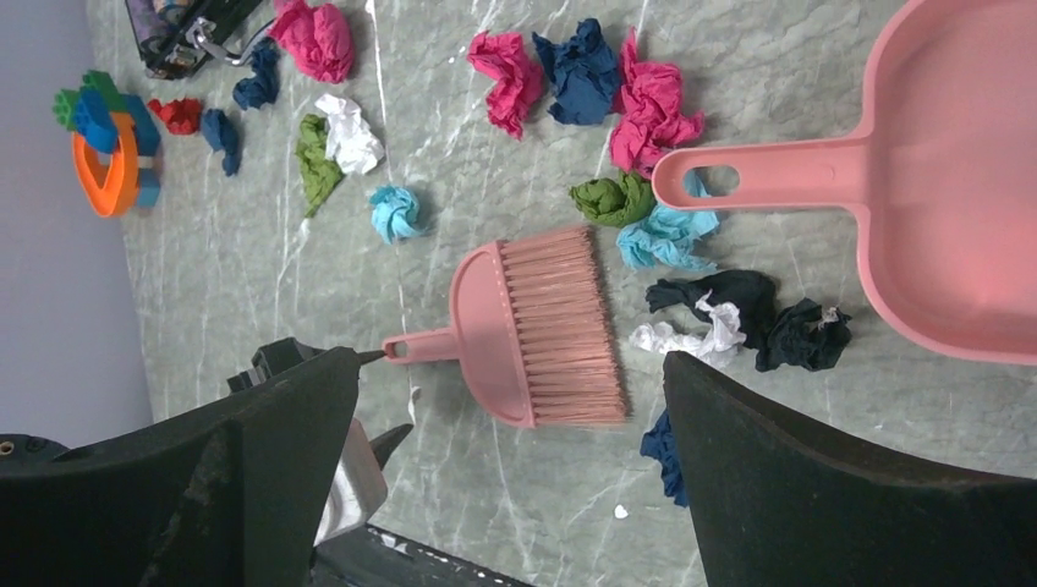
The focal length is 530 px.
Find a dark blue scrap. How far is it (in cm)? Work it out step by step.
Location: (581, 64)
Endpoints: (572, 37), (592, 124)
Apparent size = √((592 - 572)² + (124 - 37)²) = 89 px
Real size ≈ 4.5 cm
Distance from the camera = focal length · real size / apparent size = 530 · 4.5 / 89 = 26.8 cm
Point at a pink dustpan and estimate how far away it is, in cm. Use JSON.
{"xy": [931, 171], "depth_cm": 21.5}
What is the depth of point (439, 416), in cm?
39.8
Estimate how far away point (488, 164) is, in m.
0.341
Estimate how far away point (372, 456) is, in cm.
22.3
